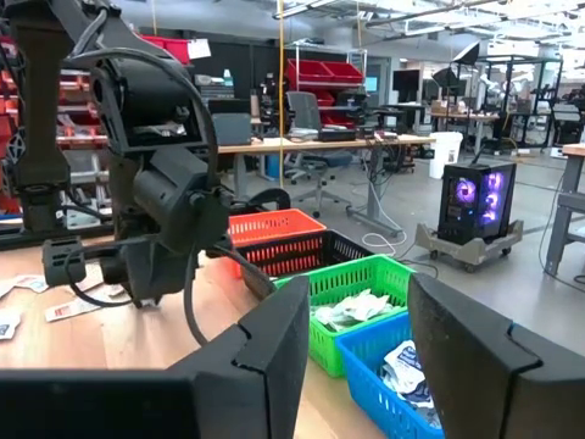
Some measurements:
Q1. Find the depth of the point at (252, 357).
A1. 6 cm

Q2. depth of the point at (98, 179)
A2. 215 cm

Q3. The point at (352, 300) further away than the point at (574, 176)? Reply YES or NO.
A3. NO

